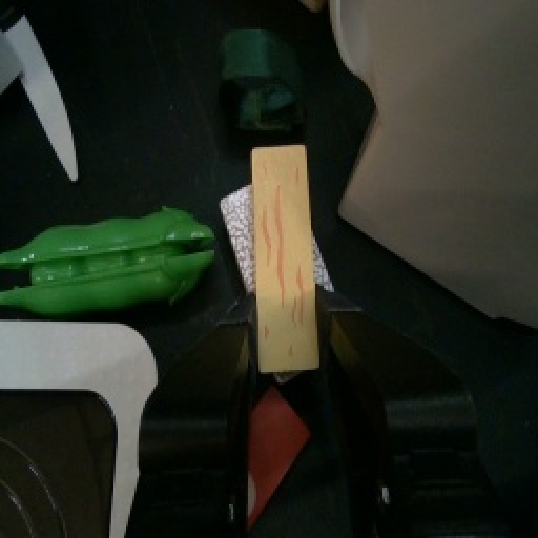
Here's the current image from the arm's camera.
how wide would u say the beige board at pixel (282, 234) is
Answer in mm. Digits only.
24

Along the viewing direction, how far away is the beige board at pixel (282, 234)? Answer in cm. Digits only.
14.1

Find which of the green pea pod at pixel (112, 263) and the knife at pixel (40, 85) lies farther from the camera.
knife

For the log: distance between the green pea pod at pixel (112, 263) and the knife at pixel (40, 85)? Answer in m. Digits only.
0.103

